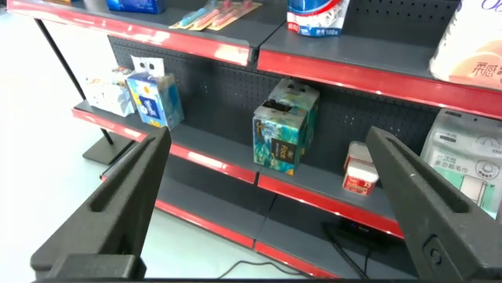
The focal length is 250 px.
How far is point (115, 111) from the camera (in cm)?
99.9
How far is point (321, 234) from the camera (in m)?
1.032
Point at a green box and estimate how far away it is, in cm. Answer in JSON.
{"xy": [284, 130], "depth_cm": 67.6}
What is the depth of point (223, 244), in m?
1.124
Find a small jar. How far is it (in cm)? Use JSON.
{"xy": [362, 169], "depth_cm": 70.1}
